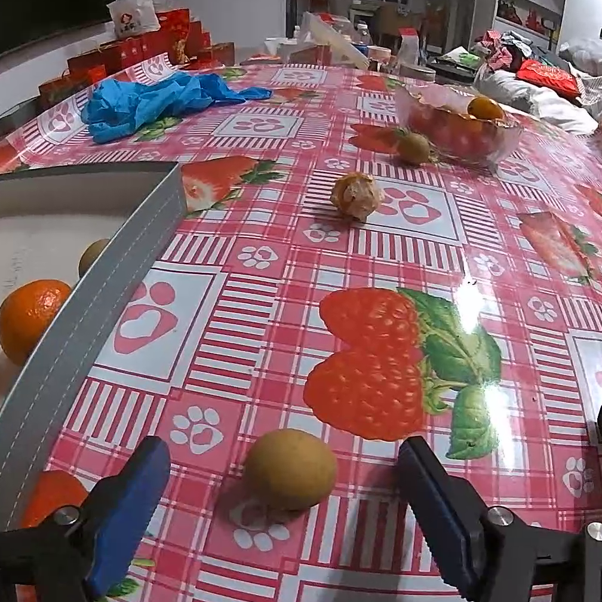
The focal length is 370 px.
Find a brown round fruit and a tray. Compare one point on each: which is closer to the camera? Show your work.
Brown round fruit: pixel (291, 467), depth ≈ 9.7 cm
Tray: pixel (18, 227), depth ≈ 20.5 cm
Depths: 9.7 < 20.5
Closer to the camera: brown round fruit
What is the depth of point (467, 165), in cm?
26.9
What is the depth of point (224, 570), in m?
0.098
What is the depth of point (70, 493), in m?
0.110
